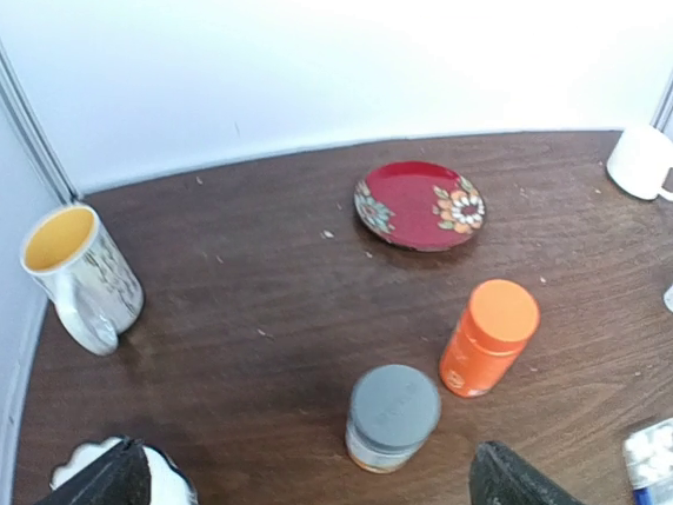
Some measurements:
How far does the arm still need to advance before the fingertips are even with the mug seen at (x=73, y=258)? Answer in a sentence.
Measured along the approach axis, the fingertips are short of the mug seen at (x=73, y=258) by 8.3in.

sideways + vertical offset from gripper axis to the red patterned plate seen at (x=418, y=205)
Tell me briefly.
You'd move 5.1in right and 1.6in down.

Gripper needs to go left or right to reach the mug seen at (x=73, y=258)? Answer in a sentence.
The mug seen at (x=73, y=258) is positioned to the gripper's left.

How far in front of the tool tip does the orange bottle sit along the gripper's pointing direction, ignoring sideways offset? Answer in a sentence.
Along where the gripper points, the separation between its tips and the orange bottle is 5.8in.

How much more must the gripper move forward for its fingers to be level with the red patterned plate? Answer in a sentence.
Ignoring sideways offset, the red patterned plate is ahead of the fingertips along the gripper's axis by 15.4in.

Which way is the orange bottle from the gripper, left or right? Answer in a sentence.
The lateral correction needed for the orange bottle is to the right.

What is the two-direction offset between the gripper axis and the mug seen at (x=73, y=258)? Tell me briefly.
Move 8.1in left and 1.3in down.

